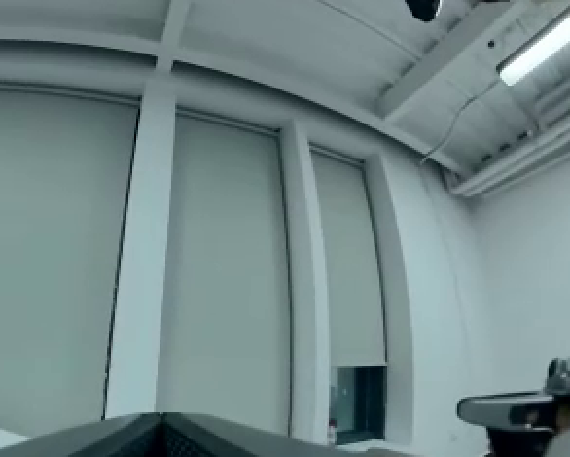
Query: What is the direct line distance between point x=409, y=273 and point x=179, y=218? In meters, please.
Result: Roughly 1.60 meters
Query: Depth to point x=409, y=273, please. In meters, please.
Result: Roughly 2.16 meters
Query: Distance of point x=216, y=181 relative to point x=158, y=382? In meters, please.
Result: Roughly 1.17 meters
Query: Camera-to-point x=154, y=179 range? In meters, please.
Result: Roughly 1.38 meters
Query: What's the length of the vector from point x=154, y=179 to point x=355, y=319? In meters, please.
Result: Roughly 1.50 meters
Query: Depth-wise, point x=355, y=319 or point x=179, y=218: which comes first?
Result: Point x=179, y=218
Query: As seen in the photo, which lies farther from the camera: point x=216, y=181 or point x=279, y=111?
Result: Point x=279, y=111
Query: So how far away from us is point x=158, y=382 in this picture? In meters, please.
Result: Roughly 1.15 meters
